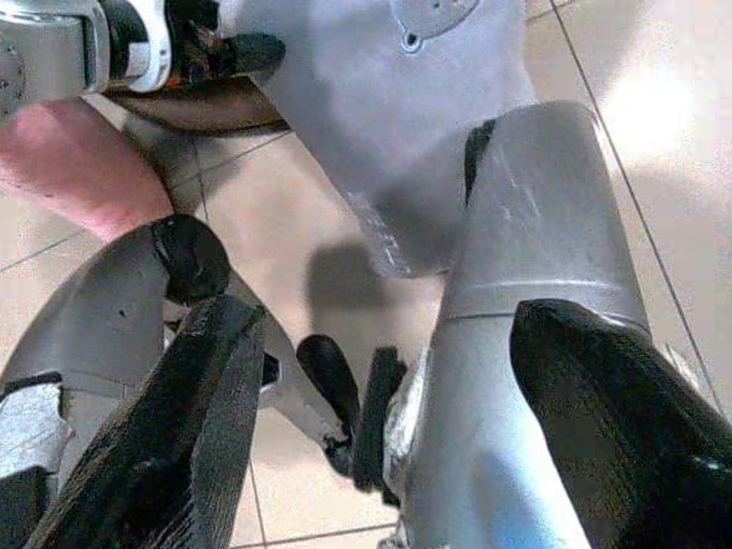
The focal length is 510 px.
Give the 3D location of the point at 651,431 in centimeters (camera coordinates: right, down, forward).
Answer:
(3.5, 1.9, 6.3)

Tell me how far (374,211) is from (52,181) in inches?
15.55

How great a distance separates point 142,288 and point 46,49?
18.0 cm

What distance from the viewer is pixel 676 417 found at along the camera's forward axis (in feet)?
0.21

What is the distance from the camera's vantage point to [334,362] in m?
0.64

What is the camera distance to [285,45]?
382mm

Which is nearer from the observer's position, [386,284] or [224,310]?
[224,310]

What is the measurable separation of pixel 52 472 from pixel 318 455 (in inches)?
18.49

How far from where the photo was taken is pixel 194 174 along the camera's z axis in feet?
2.68

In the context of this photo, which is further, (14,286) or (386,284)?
(14,286)

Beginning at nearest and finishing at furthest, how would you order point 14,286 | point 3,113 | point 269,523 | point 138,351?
point 3,113
point 138,351
point 269,523
point 14,286

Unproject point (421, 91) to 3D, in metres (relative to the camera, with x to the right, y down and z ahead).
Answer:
(0.045, -0.149, 0.412)

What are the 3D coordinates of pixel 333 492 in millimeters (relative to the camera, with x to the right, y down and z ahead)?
(-45, 292, 674)

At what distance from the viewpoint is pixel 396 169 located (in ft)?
1.54

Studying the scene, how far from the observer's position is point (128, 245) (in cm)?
41.3

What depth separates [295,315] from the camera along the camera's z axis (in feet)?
2.35

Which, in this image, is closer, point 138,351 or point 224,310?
point 224,310

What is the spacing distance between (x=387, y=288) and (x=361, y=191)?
0.662ft

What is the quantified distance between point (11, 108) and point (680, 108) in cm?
63.6

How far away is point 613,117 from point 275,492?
2.144 feet

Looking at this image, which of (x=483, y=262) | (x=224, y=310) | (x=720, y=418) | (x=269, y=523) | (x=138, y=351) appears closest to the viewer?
(x=720, y=418)

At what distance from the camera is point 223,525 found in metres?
0.08

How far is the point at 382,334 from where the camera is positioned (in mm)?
667
